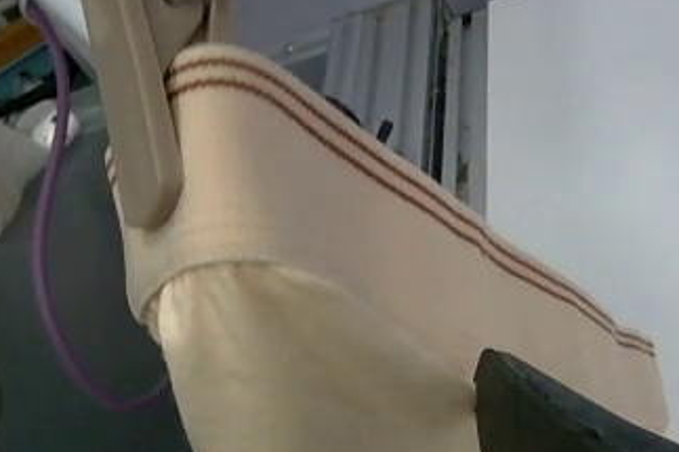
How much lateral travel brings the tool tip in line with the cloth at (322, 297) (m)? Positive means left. -0.014
